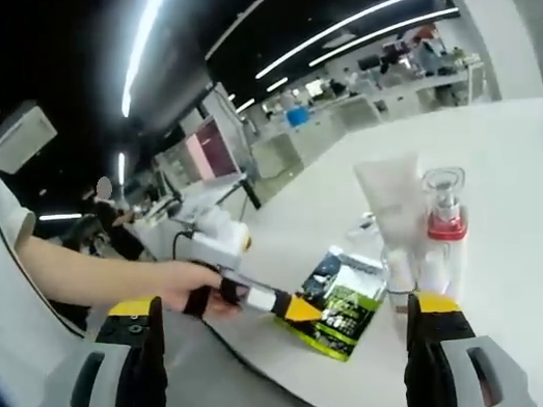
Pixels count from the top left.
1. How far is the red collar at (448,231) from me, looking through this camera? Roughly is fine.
0.13 m
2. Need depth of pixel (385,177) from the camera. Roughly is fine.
0.17 m
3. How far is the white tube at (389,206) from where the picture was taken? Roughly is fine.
0.18 m
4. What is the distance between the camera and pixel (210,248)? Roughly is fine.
0.26 m
